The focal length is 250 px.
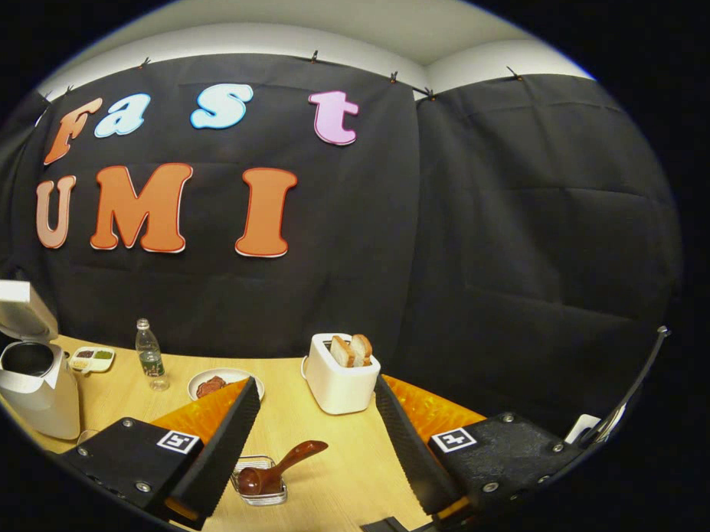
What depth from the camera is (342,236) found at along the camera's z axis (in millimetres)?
775

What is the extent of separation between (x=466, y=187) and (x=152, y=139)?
1.014m

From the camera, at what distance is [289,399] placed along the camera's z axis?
19.62 inches

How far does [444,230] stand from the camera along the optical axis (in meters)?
0.780

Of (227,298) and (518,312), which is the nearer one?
(518,312)

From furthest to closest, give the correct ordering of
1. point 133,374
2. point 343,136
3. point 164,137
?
point 343,136 > point 164,137 > point 133,374

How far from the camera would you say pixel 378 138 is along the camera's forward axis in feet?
2.570

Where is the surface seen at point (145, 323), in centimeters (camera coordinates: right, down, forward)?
(-45.2, 14.3, 38.0)

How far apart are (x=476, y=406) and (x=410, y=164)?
960 millimetres

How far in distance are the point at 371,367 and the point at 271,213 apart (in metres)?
0.537

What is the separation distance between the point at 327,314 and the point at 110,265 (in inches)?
29.46

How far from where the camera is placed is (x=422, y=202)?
86.3 cm

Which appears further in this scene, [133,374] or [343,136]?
[343,136]

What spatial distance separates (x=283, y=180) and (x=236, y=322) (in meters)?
0.515

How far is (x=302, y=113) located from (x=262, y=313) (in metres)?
0.755

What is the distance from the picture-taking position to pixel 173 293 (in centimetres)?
58.1

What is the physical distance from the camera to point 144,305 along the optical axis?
54.2 cm

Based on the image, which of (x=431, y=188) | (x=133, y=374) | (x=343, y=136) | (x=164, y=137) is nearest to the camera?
(x=133, y=374)

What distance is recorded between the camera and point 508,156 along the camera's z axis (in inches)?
22.99

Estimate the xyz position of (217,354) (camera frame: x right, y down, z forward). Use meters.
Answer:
(-0.435, 0.330, 0.660)

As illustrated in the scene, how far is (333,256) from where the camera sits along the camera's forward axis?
77.3 centimetres

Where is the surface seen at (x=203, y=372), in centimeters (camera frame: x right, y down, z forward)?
(-37.9, 31.5, 49.0)
